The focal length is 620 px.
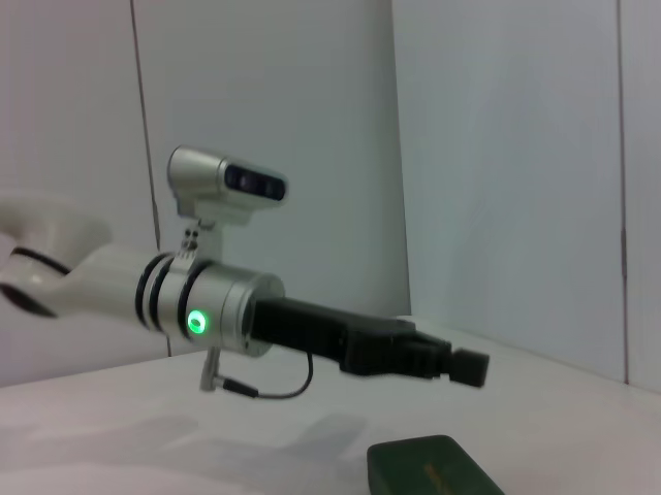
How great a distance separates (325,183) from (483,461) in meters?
0.512

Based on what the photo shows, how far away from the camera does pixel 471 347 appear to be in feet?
2.755

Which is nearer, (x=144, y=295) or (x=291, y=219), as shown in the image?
(x=144, y=295)

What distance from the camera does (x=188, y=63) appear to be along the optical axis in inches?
31.81

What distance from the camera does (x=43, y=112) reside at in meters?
0.737

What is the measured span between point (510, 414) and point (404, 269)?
433 mm

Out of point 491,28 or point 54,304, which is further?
point 491,28

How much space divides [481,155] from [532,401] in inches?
12.79

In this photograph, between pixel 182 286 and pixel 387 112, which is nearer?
pixel 182 286

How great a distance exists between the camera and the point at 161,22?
2.575 feet

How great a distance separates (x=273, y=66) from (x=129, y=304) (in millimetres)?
532

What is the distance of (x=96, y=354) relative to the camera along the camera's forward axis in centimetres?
80.3

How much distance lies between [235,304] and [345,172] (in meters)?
0.563

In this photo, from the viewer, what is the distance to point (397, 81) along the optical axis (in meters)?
0.962

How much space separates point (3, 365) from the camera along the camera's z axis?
0.753 metres

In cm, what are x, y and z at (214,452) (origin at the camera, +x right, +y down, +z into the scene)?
(-10.8, 17.8, 55.2)

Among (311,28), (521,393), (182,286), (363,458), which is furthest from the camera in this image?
(311,28)

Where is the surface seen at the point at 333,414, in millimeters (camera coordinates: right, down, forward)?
(-4, 165, 629)

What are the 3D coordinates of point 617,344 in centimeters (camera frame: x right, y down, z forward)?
(29.8, 10.2, 67.2)

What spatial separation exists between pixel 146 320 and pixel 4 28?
0.476 meters

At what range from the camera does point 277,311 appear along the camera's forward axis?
16.10 inches

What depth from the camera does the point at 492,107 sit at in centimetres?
77.9

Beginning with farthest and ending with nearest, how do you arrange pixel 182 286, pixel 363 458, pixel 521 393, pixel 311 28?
pixel 311 28
pixel 521 393
pixel 363 458
pixel 182 286
